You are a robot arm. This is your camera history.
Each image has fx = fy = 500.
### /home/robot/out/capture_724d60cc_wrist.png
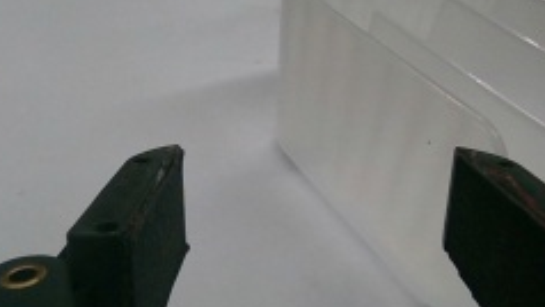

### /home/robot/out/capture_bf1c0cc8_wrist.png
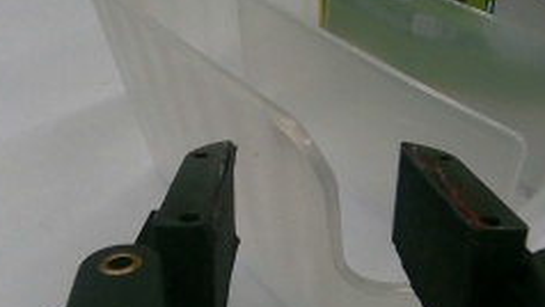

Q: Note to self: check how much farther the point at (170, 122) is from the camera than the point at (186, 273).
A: Approximately 0.107m
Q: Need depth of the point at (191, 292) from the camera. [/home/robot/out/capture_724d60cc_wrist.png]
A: Approximately 0.190m
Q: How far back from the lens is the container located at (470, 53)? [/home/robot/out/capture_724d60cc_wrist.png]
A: Approximately 0.281m
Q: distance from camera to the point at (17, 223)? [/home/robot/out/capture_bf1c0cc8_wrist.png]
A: Approximately 0.195m
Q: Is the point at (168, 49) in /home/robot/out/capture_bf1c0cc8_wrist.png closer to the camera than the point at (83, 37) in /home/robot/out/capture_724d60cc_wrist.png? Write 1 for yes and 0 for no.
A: 1
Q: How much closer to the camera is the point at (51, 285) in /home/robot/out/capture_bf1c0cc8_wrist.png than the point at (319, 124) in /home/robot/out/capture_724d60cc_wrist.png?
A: 0.042m
